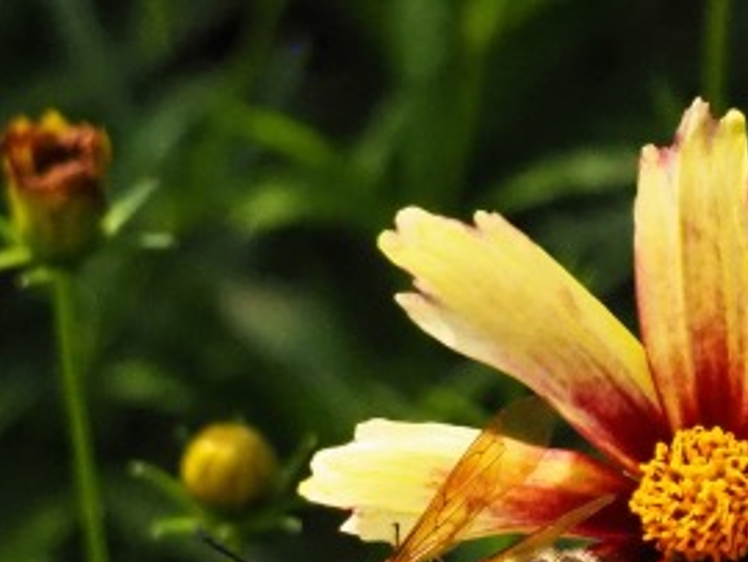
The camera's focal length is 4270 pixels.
The coreopsis flower at <693, 430> is how far from the camera? (Unit: inches) Answer: 10.7 inches.
Range to the sunlit petal at <710, 272>? (Unit: inches) Answer: 10.5 inches.
